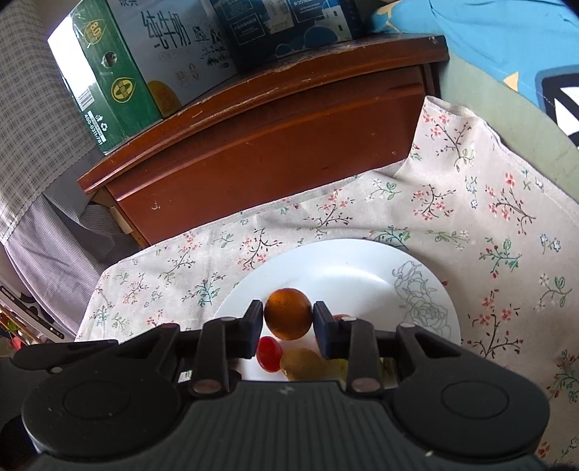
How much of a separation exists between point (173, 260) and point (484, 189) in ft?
1.266

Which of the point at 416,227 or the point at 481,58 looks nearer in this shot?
the point at 481,58

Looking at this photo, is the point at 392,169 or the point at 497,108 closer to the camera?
the point at 497,108

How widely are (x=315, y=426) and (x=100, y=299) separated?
1.462 ft

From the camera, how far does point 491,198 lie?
187 millimetres

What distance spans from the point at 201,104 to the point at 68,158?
455mm

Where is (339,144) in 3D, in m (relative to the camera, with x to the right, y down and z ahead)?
(0.062, -0.113, 0.290)

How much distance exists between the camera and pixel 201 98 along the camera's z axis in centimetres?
26.2

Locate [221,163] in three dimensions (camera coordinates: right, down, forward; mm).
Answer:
(-76, -95, 303)

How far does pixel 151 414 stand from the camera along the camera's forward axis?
0.043 m

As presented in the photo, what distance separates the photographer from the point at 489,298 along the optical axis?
167 millimetres

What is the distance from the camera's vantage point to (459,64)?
181mm

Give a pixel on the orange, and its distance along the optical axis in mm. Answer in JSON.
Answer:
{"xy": [288, 313], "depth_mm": 138}

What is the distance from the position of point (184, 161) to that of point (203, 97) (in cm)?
8.0

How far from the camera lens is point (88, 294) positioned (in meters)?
0.517

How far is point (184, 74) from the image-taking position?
0.942 feet

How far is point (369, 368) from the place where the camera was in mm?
65

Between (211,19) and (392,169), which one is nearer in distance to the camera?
(392,169)
